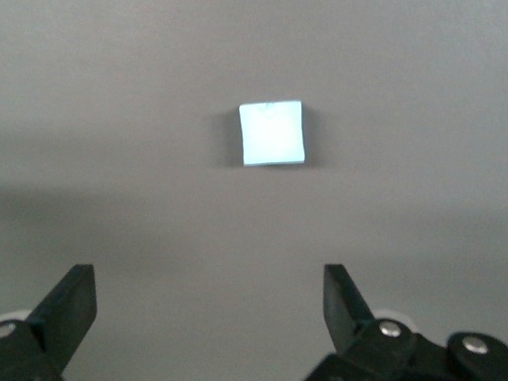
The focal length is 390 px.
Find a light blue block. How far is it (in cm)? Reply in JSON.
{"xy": [272, 131], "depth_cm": 39.8}
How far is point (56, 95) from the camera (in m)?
0.448
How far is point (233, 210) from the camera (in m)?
0.452
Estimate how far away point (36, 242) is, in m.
0.474
